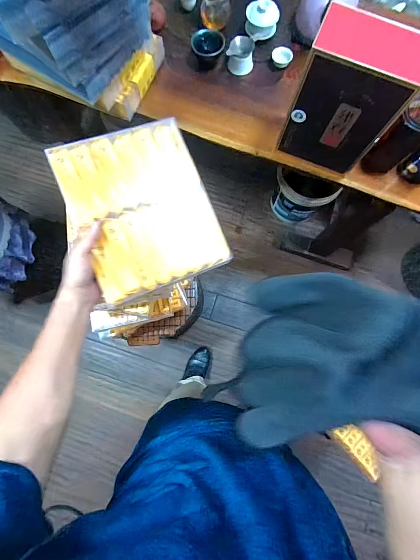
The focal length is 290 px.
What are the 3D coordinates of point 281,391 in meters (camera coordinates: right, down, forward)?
(0.075, 0.117, 0.301)

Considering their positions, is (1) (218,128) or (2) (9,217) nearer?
(1) (218,128)

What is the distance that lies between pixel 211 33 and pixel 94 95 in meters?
0.385

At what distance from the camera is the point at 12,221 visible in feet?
3.424

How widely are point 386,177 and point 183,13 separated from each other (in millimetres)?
757

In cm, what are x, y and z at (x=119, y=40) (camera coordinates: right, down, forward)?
(-18.0, -47.4, 57.1)

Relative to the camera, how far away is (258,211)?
1462 millimetres

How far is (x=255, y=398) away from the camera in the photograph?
1.052ft

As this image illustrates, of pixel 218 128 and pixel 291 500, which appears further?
pixel 218 128

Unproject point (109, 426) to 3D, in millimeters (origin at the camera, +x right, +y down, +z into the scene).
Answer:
(-431, 625, 1233)

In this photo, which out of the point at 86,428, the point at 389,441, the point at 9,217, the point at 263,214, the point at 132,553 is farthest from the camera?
the point at 263,214

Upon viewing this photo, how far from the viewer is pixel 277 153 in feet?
2.426

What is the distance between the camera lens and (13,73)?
766 mm

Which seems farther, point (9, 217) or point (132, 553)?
point (9, 217)

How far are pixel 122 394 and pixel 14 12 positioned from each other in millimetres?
1271

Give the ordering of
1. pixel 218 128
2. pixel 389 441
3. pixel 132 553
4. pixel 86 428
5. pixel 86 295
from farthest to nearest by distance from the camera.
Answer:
pixel 86 428 → pixel 218 128 → pixel 86 295 → pixel 389 441 → pixel 132 553

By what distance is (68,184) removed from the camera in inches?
18.08

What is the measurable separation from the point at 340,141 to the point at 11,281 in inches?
44.46

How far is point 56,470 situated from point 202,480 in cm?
103.4

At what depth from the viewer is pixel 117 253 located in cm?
47.1

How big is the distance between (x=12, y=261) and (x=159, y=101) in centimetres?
74.5

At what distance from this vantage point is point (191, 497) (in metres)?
0.284

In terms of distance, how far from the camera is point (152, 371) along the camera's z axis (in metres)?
1.348
